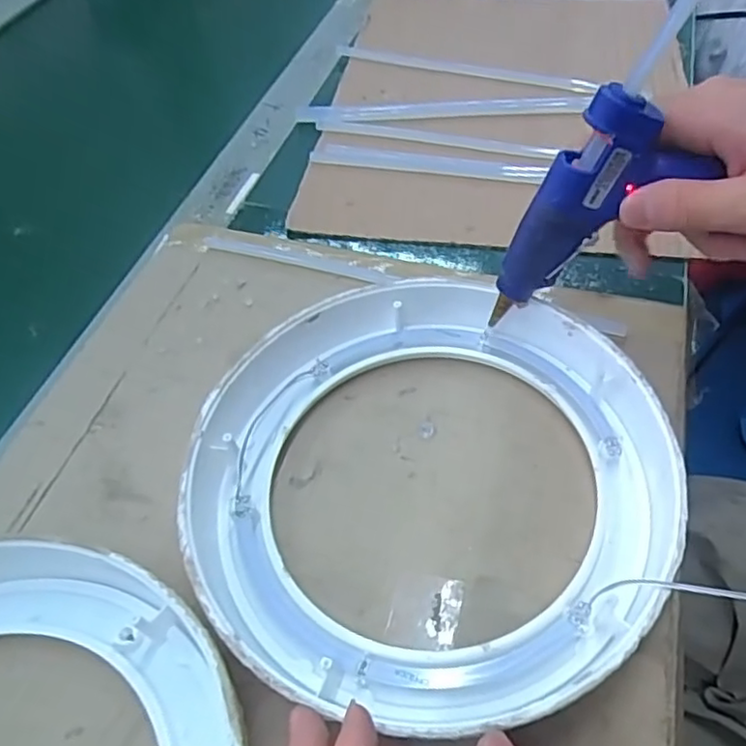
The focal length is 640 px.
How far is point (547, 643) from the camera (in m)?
0.281
